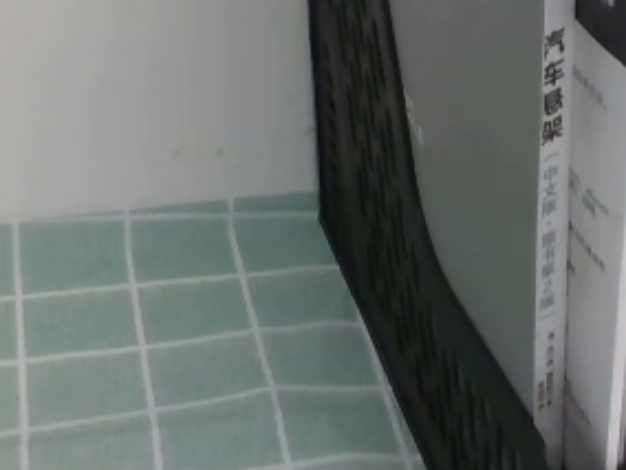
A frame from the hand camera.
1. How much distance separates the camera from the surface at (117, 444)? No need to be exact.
Roughly 56cm from the viewpoint.
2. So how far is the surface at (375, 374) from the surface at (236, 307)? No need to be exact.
~8cm
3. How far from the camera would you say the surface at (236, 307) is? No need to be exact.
Around 63cm.
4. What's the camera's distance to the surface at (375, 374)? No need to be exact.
Depth: 60cm.
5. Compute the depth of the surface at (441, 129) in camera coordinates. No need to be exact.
Maybe 45cm.
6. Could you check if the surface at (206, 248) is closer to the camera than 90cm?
Yes.
